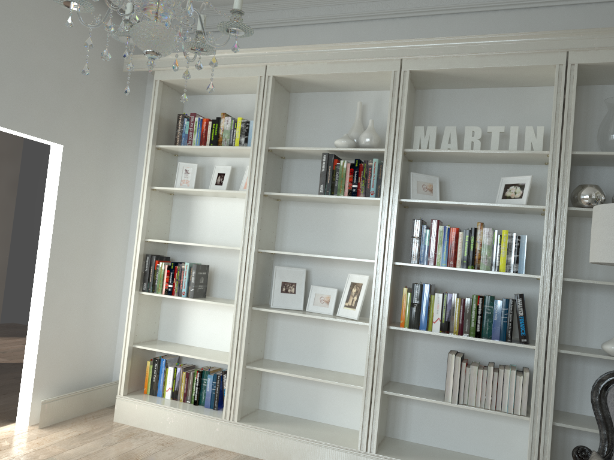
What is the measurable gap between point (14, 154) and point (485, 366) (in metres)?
4.77

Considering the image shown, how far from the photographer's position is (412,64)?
342 centimetres

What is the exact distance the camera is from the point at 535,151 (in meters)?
3.15

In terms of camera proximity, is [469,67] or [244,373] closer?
[469,67]

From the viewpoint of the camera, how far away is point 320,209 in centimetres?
396

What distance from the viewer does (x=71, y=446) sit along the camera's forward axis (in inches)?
136

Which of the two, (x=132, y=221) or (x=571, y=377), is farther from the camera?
(x=132, y=221)

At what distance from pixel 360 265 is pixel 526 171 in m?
1.28

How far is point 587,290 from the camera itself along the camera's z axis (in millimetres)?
3285

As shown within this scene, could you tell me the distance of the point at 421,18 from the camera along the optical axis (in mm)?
3815

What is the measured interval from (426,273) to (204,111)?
2.24 meters

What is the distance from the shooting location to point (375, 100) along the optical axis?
3.88 m

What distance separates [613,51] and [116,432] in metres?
4.01

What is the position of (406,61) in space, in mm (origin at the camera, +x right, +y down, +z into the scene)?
(640, -1086, 3432)

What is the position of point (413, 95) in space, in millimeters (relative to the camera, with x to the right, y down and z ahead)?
(744, -941, 3715)

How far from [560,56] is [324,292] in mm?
2104

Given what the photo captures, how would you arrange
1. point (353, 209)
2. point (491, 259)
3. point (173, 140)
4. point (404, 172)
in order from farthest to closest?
point (173, 140) > point (353, 209) > point (404, 172) > point (491, 259)

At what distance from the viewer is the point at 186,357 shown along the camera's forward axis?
426 centimetres

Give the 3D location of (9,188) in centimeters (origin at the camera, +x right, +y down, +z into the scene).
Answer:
(-295, -41, 528)

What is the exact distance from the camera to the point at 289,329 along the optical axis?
156 inches

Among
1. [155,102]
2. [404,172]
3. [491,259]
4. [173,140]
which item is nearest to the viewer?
[491,259]

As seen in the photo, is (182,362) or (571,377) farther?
(182,362)

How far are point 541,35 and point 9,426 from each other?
169 inches
